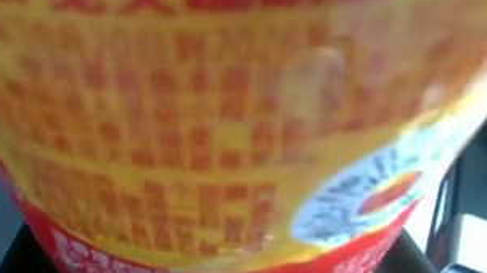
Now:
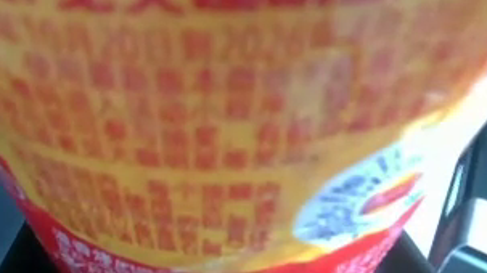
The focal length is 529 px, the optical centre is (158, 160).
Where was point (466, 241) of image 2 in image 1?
[456, 259]
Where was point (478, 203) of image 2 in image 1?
[465, 218]
